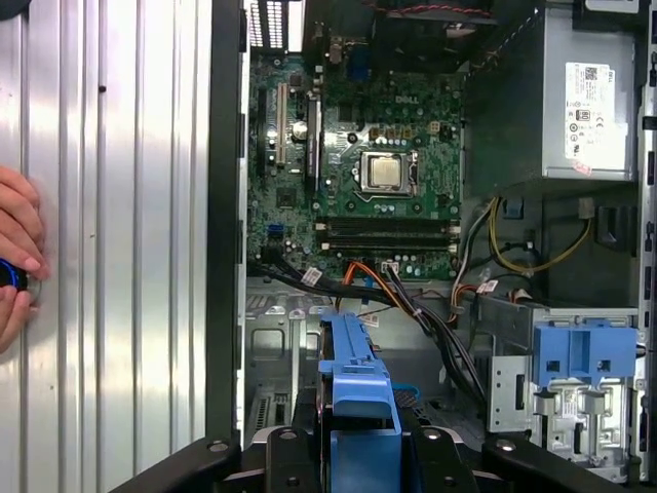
How far from the camera would you say the surface at (x=188, y=71) is? Answer in cm.
45.5 centimetres
Do you think the surface at (x=456, y=353) or the surface at (x=502, y=239) is closer to the camera?
the surface at (x=456, y=353)
does the camera sit more than 70 centimetres from the surface at (x=147, y=320)
(Y/N)
N
I want to know how far the surface at (x=147, y=320) is from the surface at (x=502, y=239). Answer in cm.
41.9 centimetres
